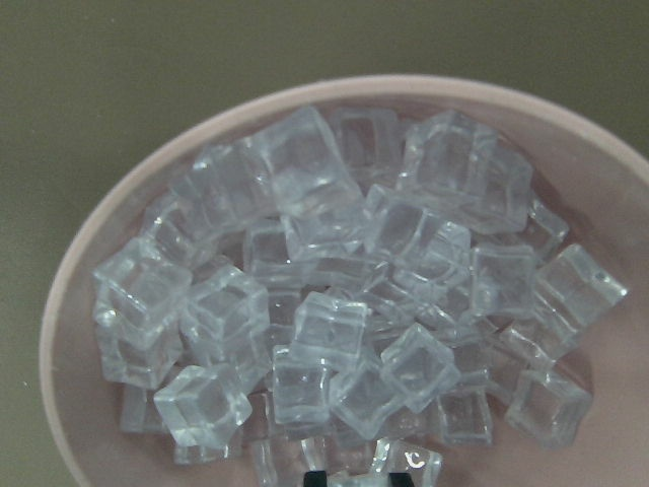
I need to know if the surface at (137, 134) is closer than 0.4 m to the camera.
yes
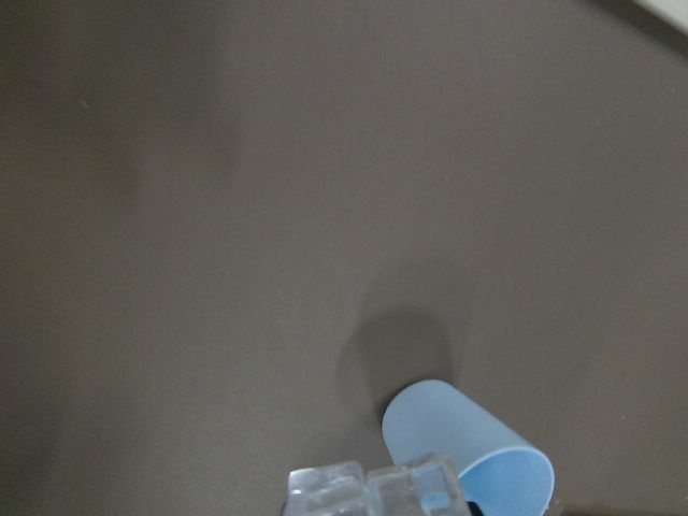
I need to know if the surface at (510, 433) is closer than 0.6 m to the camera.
yes
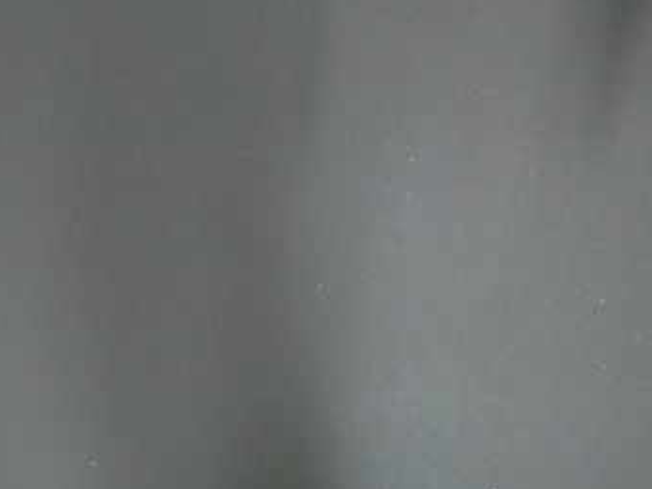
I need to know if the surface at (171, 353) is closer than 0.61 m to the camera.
yes
